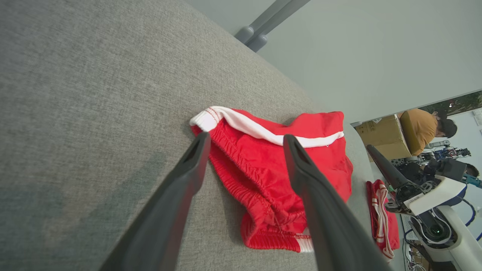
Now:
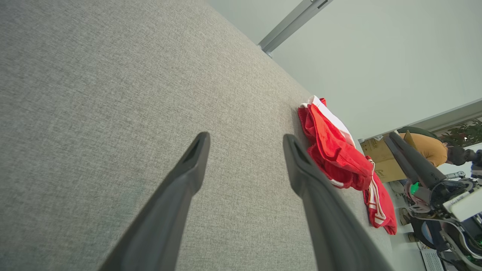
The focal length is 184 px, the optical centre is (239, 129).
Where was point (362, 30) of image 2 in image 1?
[384, 9]
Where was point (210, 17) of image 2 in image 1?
[169, 32]
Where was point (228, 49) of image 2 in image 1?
[204, 96]
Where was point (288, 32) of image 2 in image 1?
[289, 10]
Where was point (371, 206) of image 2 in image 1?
[379, 240]
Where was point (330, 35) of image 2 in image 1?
[342, 15]
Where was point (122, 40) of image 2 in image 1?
out of view
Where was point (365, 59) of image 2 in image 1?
[380, 43]
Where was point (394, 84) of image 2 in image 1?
[406, 70]
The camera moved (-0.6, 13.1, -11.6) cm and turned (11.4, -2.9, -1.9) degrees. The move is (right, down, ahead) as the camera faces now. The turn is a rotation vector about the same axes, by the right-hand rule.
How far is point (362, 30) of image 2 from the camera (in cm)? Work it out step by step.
Match in image 1: (384, 9)
Lens distortion: too large to triangulate
Estimated depth ≈ 60.9 cm
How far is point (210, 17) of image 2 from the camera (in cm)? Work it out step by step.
Match in image 1: (169, 32)
Lens distortion: small
With the camera's turn undone = (169, 32) rotated by (-11.4, 2.9, 1.9) degrees = (187, 74)
Disparity in y = 74 − 17 = 57 px
Pixels from centre = 74 − 129 = -55 px
Depth = (focal length × move down − pixels from centre × move ahead) / disparity = (184 × 13.1 − (-55) × (-11.6)) / 57 = (2410.4 − 638) / 57 = 1772.4 / 57 = 31.1 cm
